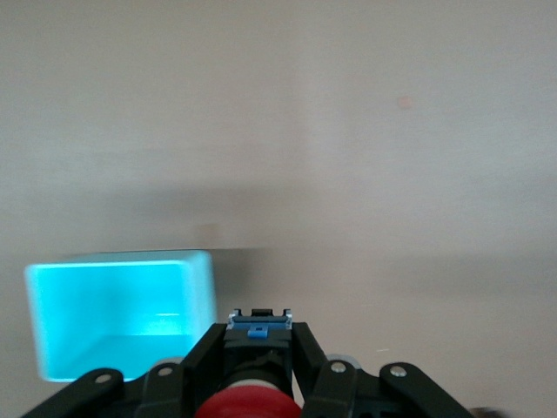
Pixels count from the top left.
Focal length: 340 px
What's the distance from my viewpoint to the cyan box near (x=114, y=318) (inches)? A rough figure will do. 14 in
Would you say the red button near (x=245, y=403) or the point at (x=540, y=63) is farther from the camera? The point at (x=540, y=63)
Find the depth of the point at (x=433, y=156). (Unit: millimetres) 314 mm
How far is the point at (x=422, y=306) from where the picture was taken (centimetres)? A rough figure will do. 33 cm
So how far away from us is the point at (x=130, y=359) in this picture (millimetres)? 324 mm
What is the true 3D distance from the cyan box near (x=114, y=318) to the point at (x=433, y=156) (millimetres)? 367 mm
